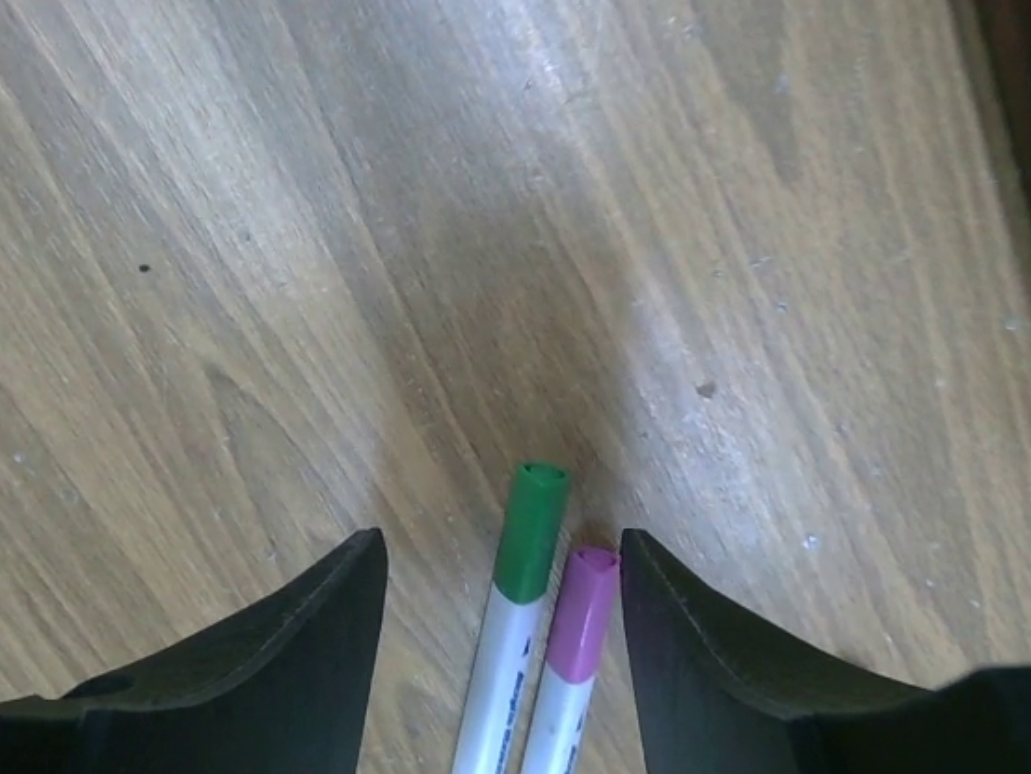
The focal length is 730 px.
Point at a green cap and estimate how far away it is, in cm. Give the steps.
Location: (538, 493)
Edges: (515, 601), (545, 464)
Apparent size = √((545 − 515)² + (601 − 464)²) = 140 px
Actual size ≈ 3.2 cm
Depth = focal length × actual size ÷ apparent size = 730 × 3.2 ÷ 140 = 16.7 cm
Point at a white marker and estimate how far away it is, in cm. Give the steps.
Location: (592, 568)
Edges: (533, 716), (584, 728)
Apparent size = √((584 − 533)² + (728 − 716)²) = 52 px
Actual size ≈ 1.3 cm
Depth = focal length × actual size ÷ apparent size = 730 × 1.3 ÷ 52 = 18.2 cm
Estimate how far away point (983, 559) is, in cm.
17.4
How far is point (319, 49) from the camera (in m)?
0.143
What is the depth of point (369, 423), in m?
0.165
